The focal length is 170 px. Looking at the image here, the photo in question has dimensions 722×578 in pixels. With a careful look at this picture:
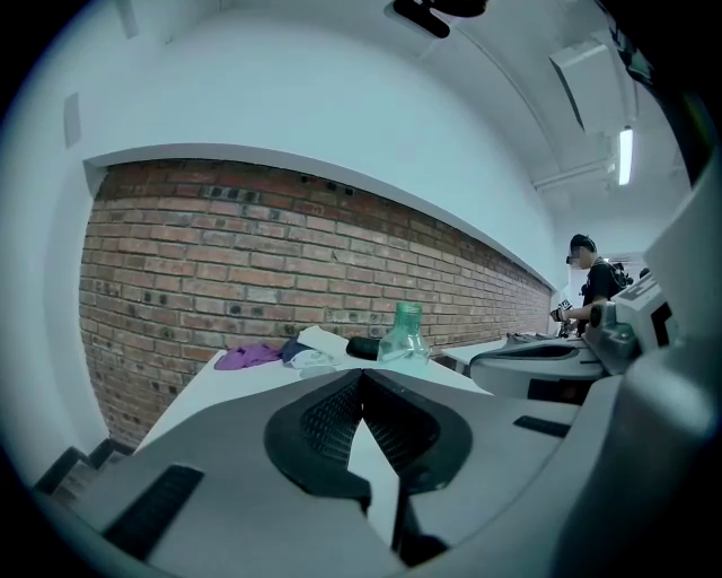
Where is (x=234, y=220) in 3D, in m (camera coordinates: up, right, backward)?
(0.230, -0.437, -0.494)

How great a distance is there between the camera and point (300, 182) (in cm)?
58.3

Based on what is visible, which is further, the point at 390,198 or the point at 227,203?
the point at 390,198

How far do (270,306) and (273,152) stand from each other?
0.51m

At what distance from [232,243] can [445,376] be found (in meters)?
0.84

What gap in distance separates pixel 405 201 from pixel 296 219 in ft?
1.52

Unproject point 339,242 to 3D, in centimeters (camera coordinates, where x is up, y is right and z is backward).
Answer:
(17.4, -8.0, -64.8)

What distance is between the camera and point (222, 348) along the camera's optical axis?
1.569ft

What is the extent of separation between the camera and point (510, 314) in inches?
51.12

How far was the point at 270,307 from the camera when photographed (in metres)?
0.55

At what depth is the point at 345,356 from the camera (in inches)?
23.33

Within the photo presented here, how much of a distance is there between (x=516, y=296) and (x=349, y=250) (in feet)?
5.83

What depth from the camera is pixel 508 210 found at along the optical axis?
3.396 ft

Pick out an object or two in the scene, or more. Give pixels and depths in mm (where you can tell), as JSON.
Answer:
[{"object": "purple cloth", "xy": [246, 357], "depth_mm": 428}, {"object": "brick wall", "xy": [225, 261], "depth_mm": 486}, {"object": "person", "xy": [591, 285]}]

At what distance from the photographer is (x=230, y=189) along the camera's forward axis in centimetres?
48.0

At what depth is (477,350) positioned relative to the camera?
81.4 cm

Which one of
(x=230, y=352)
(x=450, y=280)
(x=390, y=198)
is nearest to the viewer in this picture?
(x=230, y=352)

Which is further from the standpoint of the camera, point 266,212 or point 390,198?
point 390,198
